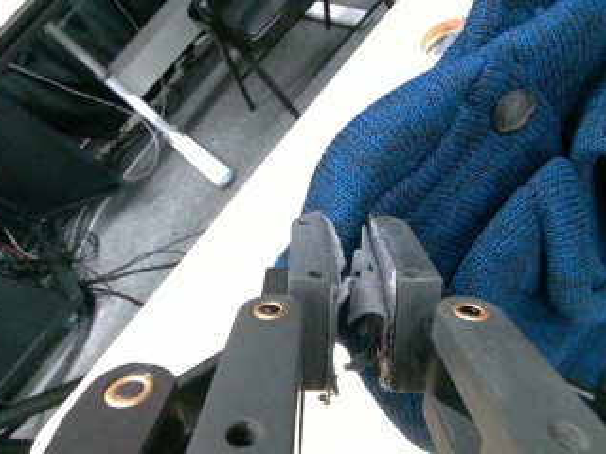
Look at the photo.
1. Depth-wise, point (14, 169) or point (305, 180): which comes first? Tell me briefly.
Point (305, 180), I think.
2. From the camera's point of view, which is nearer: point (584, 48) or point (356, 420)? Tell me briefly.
Going with point (584, 48).
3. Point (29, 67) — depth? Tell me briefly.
About 162.6 cm from the camera.
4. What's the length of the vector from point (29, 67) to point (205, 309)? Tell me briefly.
Straight line: 174.1 cm.
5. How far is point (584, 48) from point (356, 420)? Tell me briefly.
About 23.5 cm, straight-line.
